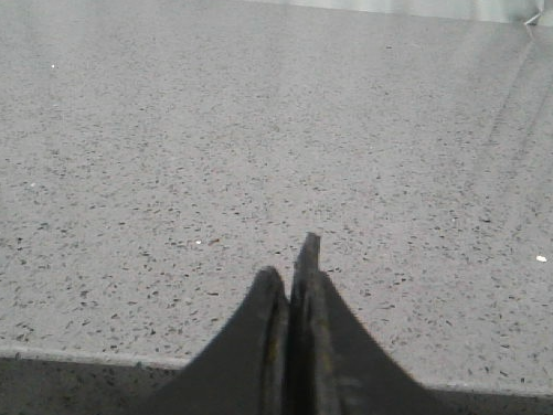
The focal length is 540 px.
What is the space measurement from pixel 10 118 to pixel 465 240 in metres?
0.289

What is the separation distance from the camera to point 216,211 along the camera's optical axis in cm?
27.3

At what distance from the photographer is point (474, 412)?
0.188 meters

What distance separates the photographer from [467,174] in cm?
32.5

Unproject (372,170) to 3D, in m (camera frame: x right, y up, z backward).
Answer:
(0.058, 0.022, -0.322)

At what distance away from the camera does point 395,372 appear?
0.079 meters

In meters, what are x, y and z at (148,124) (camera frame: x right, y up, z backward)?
(-0.085, 0.056, -0.362)

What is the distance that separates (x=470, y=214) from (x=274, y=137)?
13.7 cm

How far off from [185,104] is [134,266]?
0.193m

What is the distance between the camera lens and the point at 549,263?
0.250 meters

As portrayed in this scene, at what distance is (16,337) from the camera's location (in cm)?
19.7

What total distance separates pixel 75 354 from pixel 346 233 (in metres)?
0.130

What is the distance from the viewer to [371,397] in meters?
0.071

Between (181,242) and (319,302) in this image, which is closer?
(319,302)

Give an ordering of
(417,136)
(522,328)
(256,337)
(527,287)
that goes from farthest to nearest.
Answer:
(417,136) → (527,287) → (522,328) → (256,337)

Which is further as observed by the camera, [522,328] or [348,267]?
[348,267]

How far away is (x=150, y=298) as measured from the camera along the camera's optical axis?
0.216m

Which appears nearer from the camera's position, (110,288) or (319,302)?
(319,302)

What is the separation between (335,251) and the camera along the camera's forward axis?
9.83 inches

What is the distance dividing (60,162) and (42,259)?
0.091 meters

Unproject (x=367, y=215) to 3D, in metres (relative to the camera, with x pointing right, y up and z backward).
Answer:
(0.047, -0.004, -0.278)

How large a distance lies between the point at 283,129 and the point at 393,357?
0.206 m

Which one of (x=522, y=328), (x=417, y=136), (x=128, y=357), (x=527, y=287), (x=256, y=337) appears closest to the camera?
(x=256, y=337)
